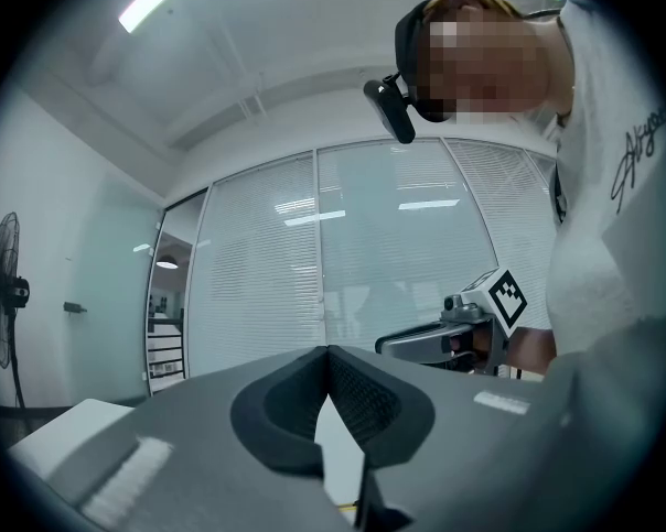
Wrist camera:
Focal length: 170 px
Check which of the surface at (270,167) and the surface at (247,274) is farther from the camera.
the surface at (270,167)
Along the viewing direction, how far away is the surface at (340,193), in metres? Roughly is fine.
around 1.08 m
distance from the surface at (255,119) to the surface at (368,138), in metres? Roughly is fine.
around 1.56 m
